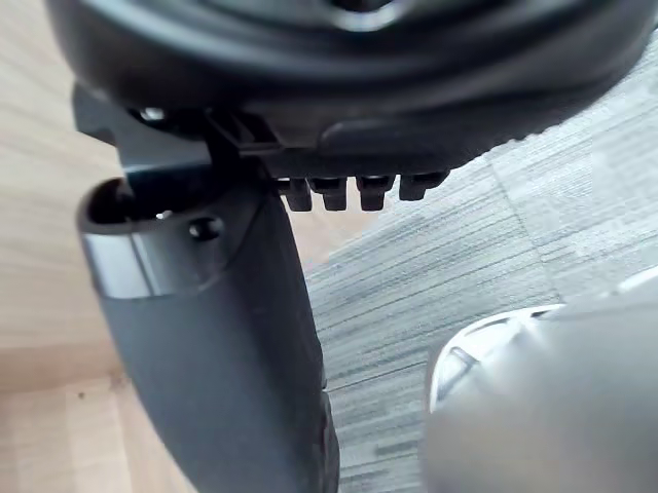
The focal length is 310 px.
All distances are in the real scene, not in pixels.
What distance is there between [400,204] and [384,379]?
32.8 cm

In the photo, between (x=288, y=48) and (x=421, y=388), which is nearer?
(x=288, y=48)

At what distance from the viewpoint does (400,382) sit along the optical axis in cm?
55.9

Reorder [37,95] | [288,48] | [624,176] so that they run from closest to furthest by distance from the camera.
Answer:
[288,48], [37,95], [624,176]

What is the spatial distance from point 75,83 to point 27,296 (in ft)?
1.070

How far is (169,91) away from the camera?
0.045 m

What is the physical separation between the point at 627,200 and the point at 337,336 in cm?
52.3

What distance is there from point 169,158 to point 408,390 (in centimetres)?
58.9

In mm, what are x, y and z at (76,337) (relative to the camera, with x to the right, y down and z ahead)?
(-320, 108, 379)

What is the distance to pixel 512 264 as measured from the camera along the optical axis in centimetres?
51.1

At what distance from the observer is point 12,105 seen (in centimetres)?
14.9

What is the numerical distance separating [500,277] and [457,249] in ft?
0.270

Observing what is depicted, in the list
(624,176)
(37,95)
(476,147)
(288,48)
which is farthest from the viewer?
(624,176)

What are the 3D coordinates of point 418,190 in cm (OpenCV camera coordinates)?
(2.7, -2.0, 10.2)

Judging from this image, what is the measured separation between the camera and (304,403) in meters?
0.069

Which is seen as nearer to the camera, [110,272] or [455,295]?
[110,272]

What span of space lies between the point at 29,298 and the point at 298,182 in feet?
1.073

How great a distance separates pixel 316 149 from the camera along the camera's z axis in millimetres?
59

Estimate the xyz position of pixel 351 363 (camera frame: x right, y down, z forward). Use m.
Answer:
(0.028, 0.218, 0.596)

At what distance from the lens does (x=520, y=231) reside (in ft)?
1.683

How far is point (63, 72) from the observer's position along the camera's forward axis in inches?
5.94

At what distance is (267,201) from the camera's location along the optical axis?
61 mm
